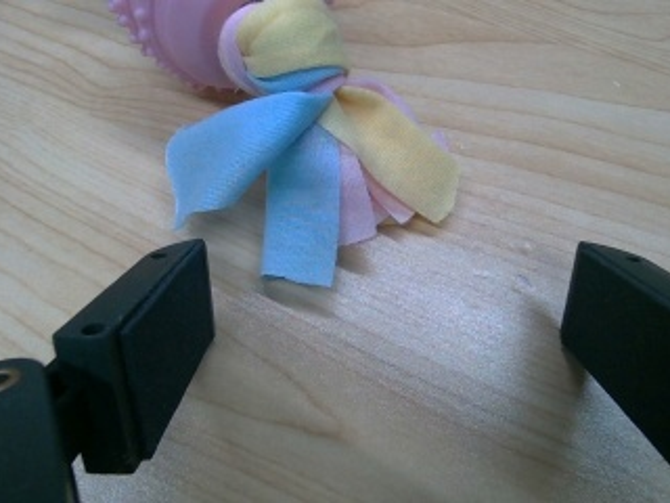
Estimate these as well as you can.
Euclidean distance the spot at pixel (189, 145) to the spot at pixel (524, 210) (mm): 83
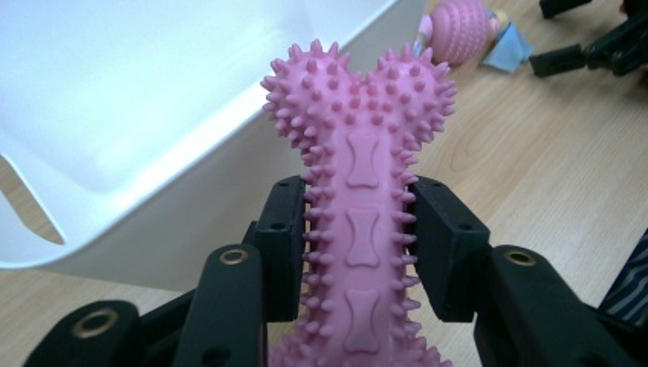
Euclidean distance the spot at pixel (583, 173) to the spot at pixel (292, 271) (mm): 304
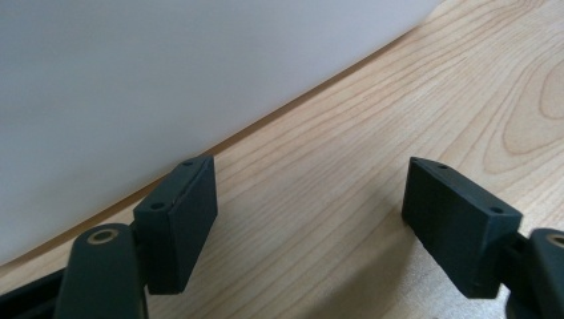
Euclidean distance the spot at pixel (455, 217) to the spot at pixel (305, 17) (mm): 74
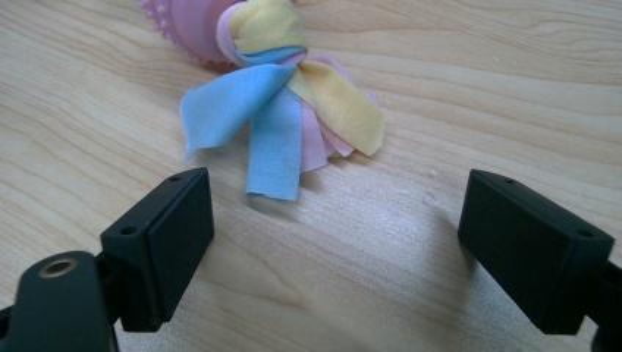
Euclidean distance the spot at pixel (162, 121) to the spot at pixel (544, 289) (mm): 126
